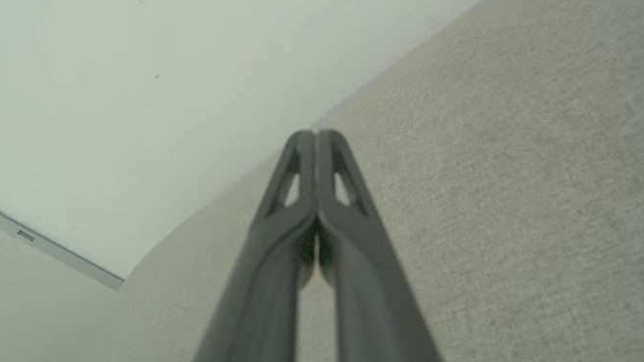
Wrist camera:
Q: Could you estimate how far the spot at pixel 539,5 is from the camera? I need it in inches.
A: 13.6
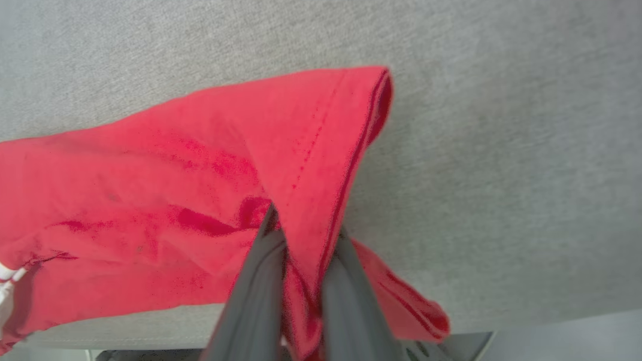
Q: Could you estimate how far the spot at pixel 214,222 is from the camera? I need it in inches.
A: 6.3
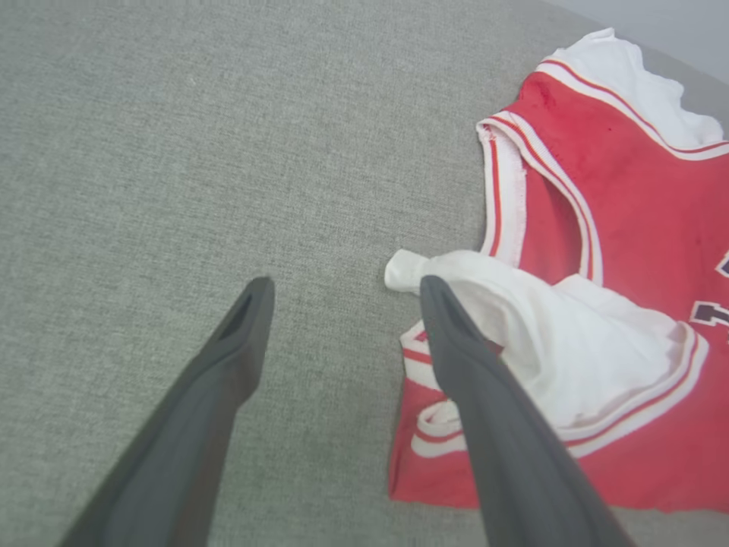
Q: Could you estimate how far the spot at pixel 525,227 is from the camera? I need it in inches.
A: 7.8
